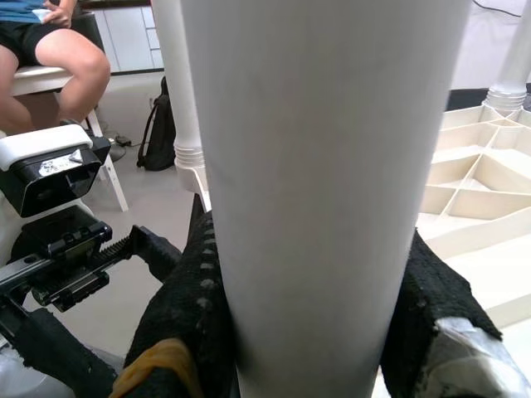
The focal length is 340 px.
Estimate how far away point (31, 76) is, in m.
0.907
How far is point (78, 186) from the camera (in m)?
0.192
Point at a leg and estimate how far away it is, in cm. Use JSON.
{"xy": [58, 51], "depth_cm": 91.3}
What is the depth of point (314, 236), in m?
0.050
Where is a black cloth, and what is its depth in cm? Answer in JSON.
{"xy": [21, 37], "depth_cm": 90.9}
